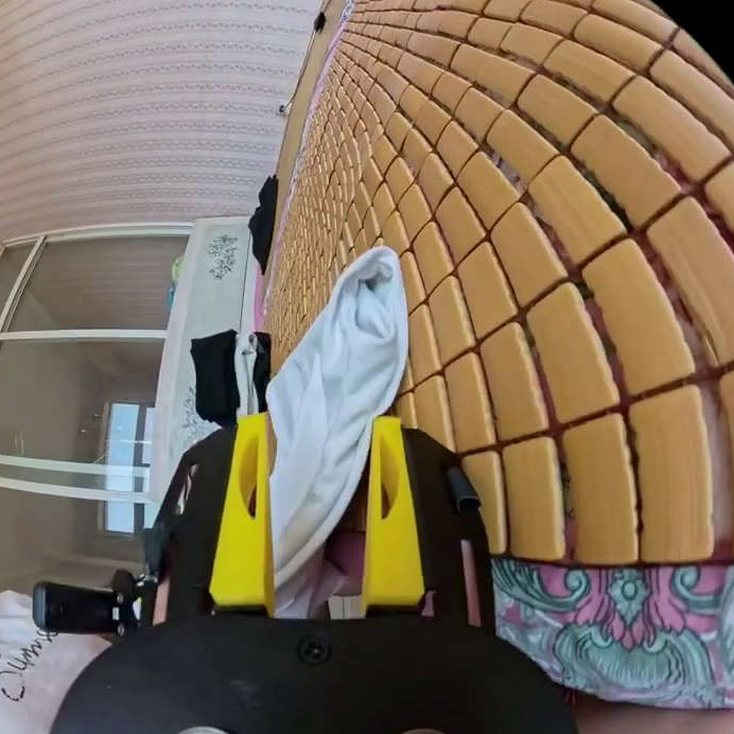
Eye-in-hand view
The camera sees pixel <80, 242> at a depth of 168 cm.
The distance from the camera to pixel <274, 169> is 189 cm.
The camera is separated from pixel <189, 161> by 163 cm.
Pixel <240, 159> and pixel <141, 228> sit about 100 cm from each other.
The range from the camera to pixel <141, 228> is 187 cm.
Of the two, pixel <443, 174> and pixel <240, 159>, the one nearest the camera is pixel <443, 174>.
